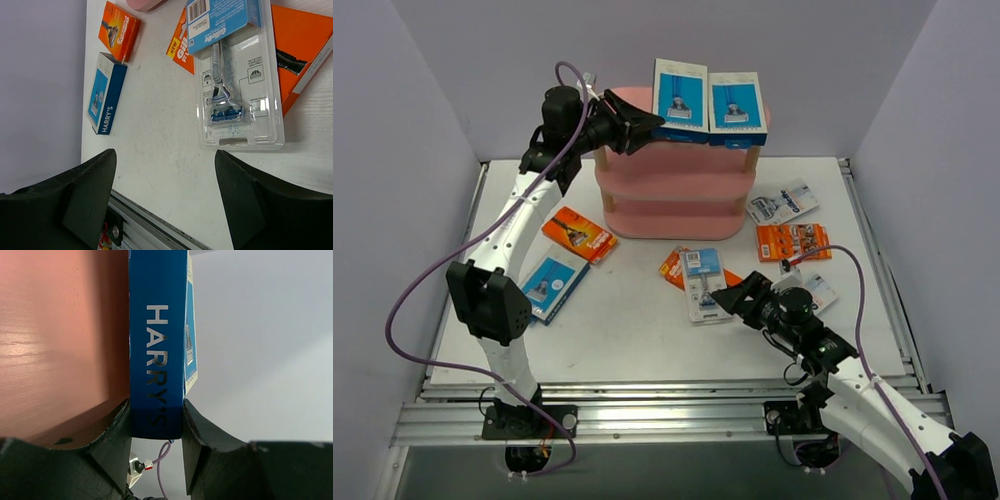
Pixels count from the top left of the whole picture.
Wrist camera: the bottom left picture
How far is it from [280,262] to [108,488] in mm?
767

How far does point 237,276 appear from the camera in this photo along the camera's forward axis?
0.654m

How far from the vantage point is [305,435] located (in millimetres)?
707

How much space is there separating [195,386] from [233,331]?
0.785 feet

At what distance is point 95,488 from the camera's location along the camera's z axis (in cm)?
7.0

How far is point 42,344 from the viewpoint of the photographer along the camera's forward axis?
0.310 ft

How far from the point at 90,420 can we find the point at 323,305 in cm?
76.3

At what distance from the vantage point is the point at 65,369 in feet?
0.354

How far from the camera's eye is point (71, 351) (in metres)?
0.113

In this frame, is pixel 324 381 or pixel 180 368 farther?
pixel 324 381

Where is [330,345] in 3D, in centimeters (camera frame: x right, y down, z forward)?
(51.8, -10.1, 63.4)

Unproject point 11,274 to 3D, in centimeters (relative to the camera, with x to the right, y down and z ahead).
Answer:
(-6.2, -4.2, 8.2)

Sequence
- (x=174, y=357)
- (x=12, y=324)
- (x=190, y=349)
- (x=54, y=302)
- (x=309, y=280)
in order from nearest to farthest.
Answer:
(x=12, y=324)
(x=54, y=302)
(x=174, y=357)
(x=190, y=349)
(x=309, y=280)

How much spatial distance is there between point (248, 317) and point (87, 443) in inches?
27.95

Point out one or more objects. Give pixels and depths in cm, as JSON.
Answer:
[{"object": "blue box", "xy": [156, 344], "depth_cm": 12.3}]

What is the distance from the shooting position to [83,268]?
12.4 centimetres

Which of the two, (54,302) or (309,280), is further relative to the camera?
(309,280)

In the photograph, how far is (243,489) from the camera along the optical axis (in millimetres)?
39
